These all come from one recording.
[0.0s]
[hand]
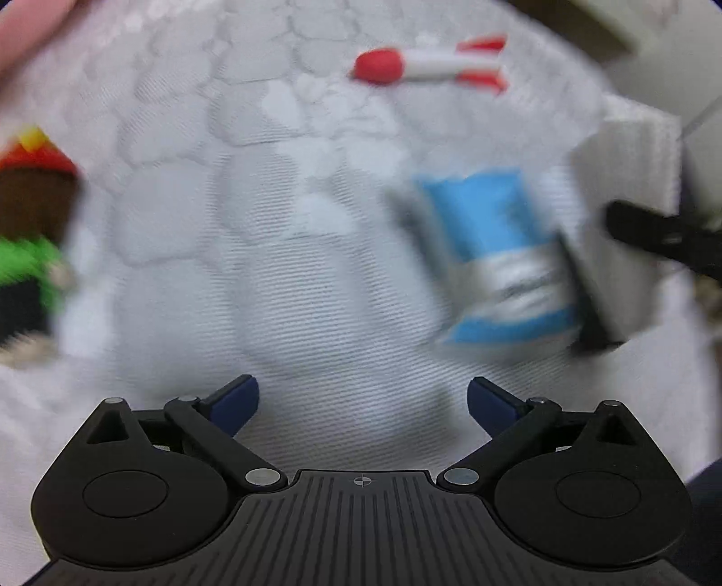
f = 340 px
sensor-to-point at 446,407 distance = 17.9 centimeters
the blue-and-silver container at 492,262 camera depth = 16.0 centimeters
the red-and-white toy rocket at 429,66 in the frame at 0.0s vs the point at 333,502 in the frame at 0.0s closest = the point at 333,502 in the frame at 0.0s
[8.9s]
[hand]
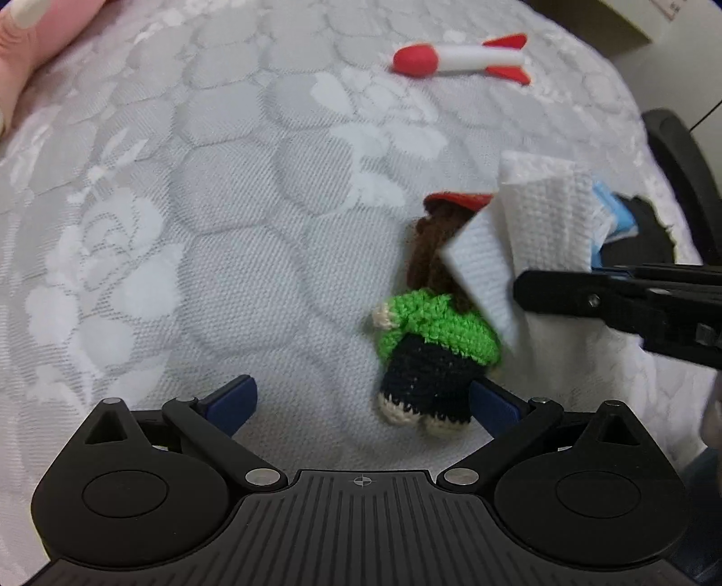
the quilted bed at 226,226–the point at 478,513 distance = 18.9 centimeters
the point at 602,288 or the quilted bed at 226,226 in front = the point at 602,288
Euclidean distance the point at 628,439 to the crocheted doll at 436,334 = 9.7 centimeters
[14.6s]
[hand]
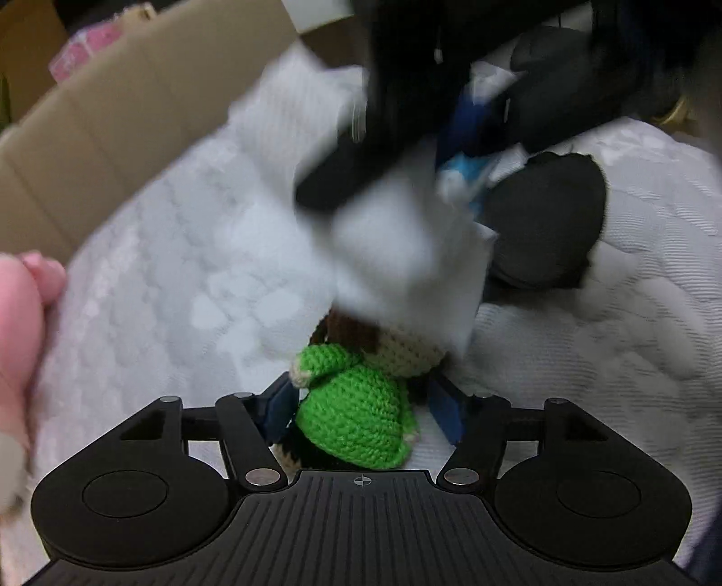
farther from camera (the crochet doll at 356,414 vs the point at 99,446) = the crochet doll at 356,414
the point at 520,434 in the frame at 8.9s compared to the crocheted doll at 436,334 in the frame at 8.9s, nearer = the point at 520,434 in the frame at 8.9s
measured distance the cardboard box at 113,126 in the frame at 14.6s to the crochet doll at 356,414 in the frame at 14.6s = 75.2 centimeters
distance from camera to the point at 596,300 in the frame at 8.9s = 10.6 centimeters
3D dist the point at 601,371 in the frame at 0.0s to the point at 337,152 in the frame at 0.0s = 25.8 centimeters
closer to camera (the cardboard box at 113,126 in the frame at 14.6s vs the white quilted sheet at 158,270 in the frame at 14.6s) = the white quilted sheet
